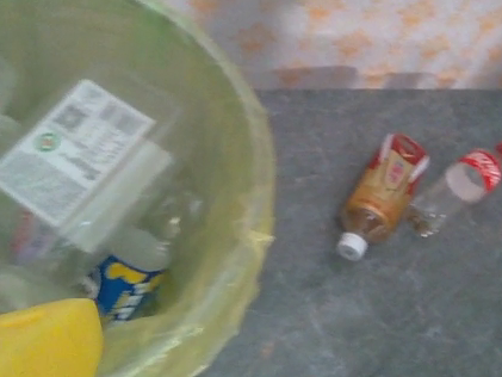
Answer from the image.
Which direction, right or left, would a robot push the white-labelled bottle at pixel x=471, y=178 to get it to the bin at pixel x=53, y=22?
Options: left | right
left
To place the white-labelled bottle at the white printed label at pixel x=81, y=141, which direction across the image would it travel, left or right?
Options: left | right
left
With the white-labelled bottle as the destination, does the bin at pixel x=53, y=22 travel closer to the camera or farther from the camera?
Options: farther | closer
farther
Tell me whether the white printed label has to head closer to the camera or farther from the camera to reach the white-labelled bottle.
Options: farther | closer
farther
Within the camera frame, is the white printed label situated up or down from the bin at pixel x=53, y=22?
Options: up | down
down
To head to the white-labelled bottle, should the bin at pixel x=53, y=22 move down or up in the image?
Options: down | up
down
